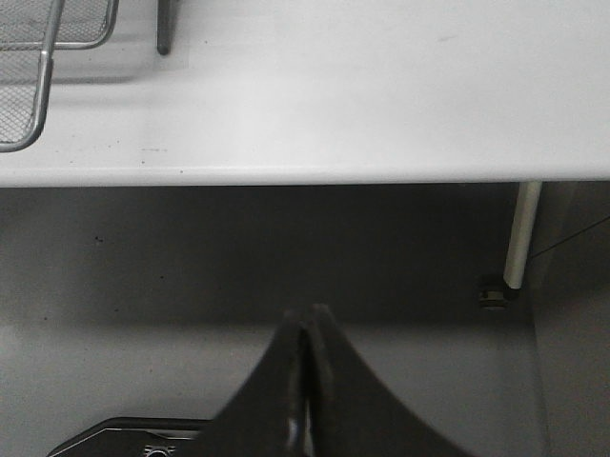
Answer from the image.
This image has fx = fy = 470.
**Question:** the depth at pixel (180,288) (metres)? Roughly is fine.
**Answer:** About 1.11 m from the camera.

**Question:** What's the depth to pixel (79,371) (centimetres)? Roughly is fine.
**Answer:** Roughly 107 cm from the viewpoint.

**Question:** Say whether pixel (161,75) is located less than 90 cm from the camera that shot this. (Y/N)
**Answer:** Y.

